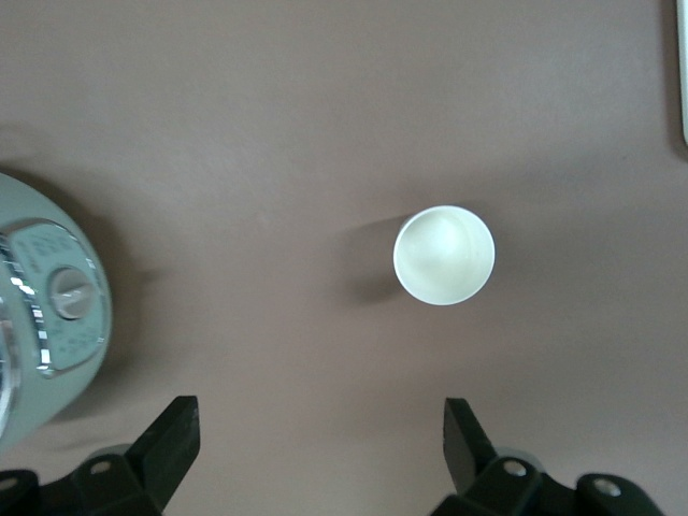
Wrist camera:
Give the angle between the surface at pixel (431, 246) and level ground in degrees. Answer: 11 deg
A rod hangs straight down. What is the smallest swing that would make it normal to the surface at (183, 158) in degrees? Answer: 0 deg
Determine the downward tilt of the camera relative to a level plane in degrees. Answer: 79 deg
